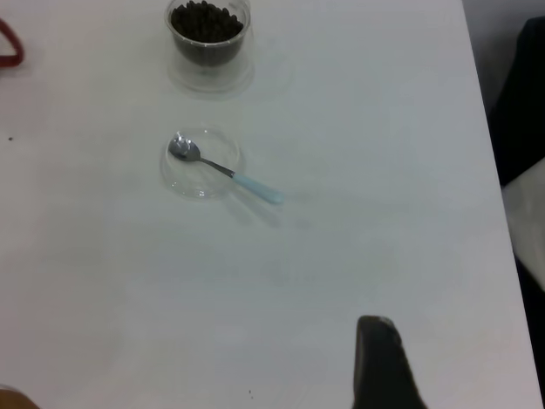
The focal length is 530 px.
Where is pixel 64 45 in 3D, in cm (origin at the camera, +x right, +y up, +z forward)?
(-23.5, 18.0, 60.6)

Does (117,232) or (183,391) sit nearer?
(183,391)

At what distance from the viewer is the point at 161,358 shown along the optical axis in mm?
441

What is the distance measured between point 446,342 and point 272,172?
23.0 centimetres

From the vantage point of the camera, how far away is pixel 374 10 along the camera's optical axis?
688 millimetres

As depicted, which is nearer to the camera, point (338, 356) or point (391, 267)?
point (338, 356)

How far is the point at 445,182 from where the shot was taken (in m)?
0.561

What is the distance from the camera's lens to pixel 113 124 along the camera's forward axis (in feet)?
1.830

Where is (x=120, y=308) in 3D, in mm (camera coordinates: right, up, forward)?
(-131, -90, 459)

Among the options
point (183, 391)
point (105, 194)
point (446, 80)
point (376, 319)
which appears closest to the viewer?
point (183, 391)

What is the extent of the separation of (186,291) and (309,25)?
0.375 meters

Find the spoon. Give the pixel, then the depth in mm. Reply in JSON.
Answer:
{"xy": [226, 172], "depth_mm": 539}

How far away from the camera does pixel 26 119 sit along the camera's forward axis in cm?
54.9

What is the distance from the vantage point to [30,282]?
1.518 feet

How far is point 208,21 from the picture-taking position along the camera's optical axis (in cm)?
57.7

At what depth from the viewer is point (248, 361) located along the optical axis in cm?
44.7

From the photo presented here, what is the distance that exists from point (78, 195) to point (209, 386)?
222mm

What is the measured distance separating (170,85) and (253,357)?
31.5cm
